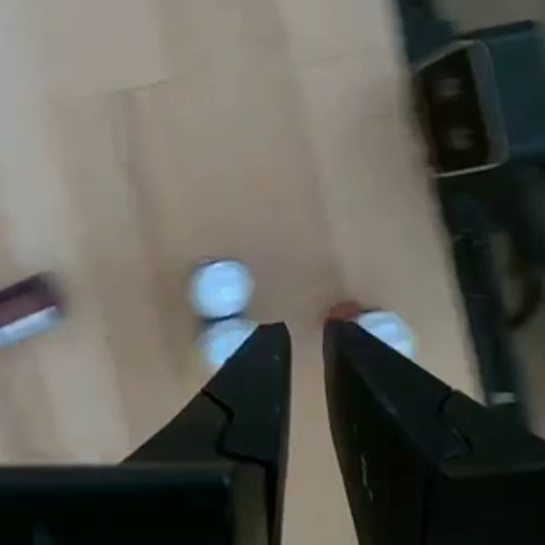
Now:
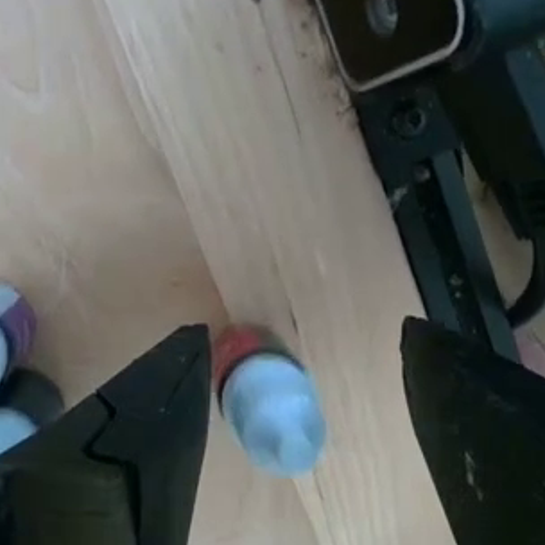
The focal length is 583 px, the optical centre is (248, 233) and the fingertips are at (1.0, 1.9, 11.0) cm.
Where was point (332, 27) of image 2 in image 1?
[433, 139]
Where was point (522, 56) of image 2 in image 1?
[531, 170]
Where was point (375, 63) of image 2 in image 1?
[453, 164]
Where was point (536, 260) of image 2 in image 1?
[527, 285]
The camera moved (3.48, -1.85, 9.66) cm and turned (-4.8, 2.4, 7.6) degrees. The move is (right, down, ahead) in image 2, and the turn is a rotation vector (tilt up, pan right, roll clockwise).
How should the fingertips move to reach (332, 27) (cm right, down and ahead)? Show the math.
Match in image 1: (433, 139)
Lens distortion: small
Without the rotation = (433, 139) rotated by (4.8, -2.4, -7.6) degrees = (392, 67)
Parallax in x = 392 - 332 = 60 px
Pixels from centre = 392 - 248 = 144 px
Depth = (focal length × move right - pixels from centre × move ahead) / parallax = (583 × 3.48 - 144 × 9.66) / 60 = (2028.84 - 1391.04) / 60 = 637.8 / 60 = 10.6 cm
Right of the camera = (x - centre x) × depth / focal length = (332 - 248) × 10.6 / 583 = 1.5 cm
Down from the camera = (y - centre y) × depth / focal length = (27 - 233) × 10.6 / 583 = -3.7 cm
Offset = (right, down, depth) - fingertips = (1.5, -3.7, 10.6) - (1.0, 1.9, 11.0) = (0.5, -5.6, -0.4) cm
Between the fingers? no
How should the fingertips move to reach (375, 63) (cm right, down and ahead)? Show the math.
Match in image 1: (453, 164)
Lens distortion: small
Without the rotation = (453, 164) rotated by (4.8, -2.4, -7.6) degrees = (415, 90)
Parallax in x = 415 - 375 = 40 px
Pixels from centre = 415 - 248 = 167 px
Depth = (focal length × move right - pixels from centre × move ahead) / parallax = (583 × 3.48 - 167 × 9.66) / 40 = (2028.84 - 1613.22) / 40 = 415.62 / 40 = 10.4 cm
Right of the camera = (x - centre x) × depth / focal length = (375 - 248) × 10.4 / 583 = 2.3 cm
Down from the camera = (y - centre y) × depth / focal length = (63 - 233) × 10.4 / 583 = -3.0 cm
Offset = (right, down, depth) - fingertips = (2.3, -3.0, 10.4) - (1.0, 1.9, 11.0) = (1.3, -4.9, -0.6) cm
Between the fingers? no
